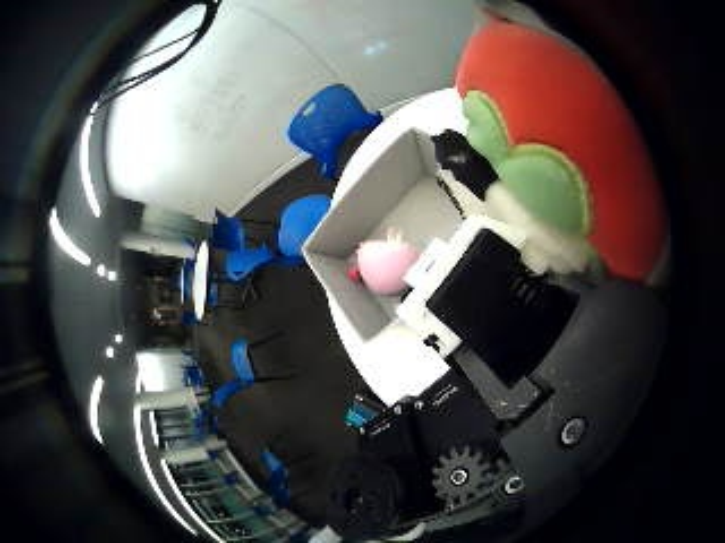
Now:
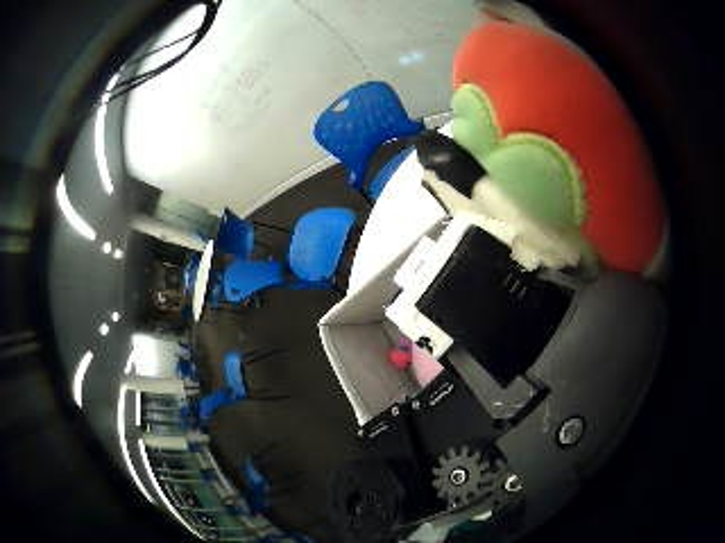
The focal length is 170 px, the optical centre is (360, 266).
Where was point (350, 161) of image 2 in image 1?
[320, 156]
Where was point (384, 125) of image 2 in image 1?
[346, 122]
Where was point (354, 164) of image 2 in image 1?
[324, 157]
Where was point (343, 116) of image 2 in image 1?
[311, 116]
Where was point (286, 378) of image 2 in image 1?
[290, 359]
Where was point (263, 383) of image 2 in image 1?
[270, 369]
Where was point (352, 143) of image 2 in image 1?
[321, 140]
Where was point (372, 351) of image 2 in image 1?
[336, 267]
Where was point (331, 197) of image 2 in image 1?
[311, 187]
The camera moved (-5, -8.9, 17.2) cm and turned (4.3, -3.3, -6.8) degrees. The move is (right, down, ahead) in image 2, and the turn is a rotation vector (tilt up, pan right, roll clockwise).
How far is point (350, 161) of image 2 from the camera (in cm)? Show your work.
Same point in image 1: (320, 156)
Lens distortion: too large to triangulate
Depth by eye ≈ 72.1 cm
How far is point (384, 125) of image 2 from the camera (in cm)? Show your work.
Same point in image 1: (346, 122)
Lens distortion: too large to triangulate
Depth by eye ≈ 64.7 cm
